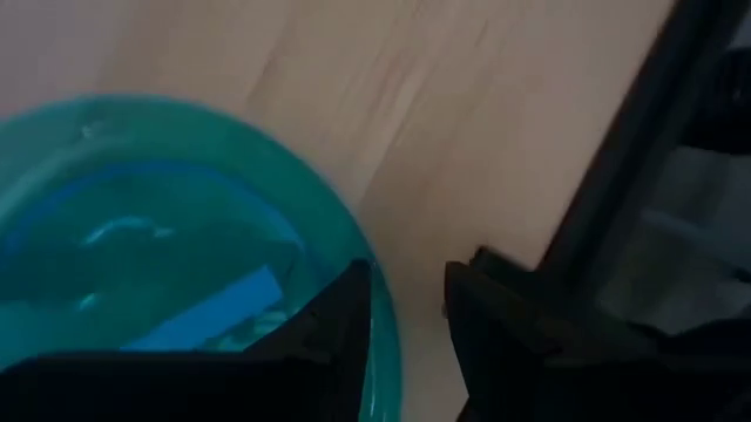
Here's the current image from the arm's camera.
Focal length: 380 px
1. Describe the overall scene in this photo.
A round teal dish or plate sits on a light wooden surface, with a bright blue object in it. Dark gripper fingers reach in from the bottom edge, and a black frame-like object runs along the right side. The picture is dim and somewhat blurry.
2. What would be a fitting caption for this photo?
A robot gripper hovers by a round, colourful dish on a dimly lit wooden table.
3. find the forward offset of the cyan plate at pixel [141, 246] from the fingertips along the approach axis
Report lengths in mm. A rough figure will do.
Roughly 10 mm
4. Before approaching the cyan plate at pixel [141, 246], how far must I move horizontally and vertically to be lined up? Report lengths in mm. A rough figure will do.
84 mm left and 6 mm up
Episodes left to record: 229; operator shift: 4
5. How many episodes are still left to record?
There are 229 episodes left to record.
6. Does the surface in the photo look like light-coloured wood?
Yes, it looks like light-coloured wood.
